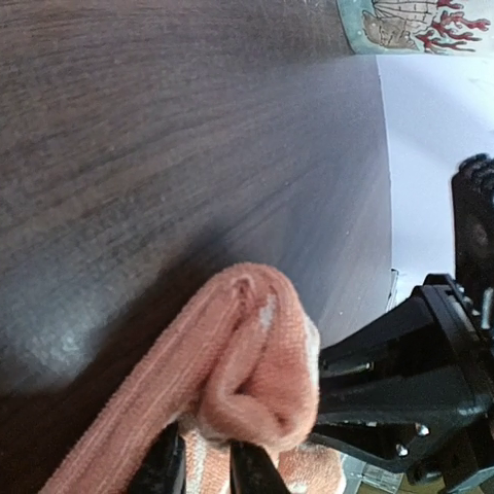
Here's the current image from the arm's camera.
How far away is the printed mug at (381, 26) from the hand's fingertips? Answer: Straight-line range from the fingertips to the printed mug at (381, 26): 0.292 metres.
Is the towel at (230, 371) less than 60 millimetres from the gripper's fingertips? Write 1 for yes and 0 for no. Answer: 1
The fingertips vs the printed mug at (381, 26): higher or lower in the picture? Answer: In the picture, the fingertips appear lower than the printed mug at (381, 26).
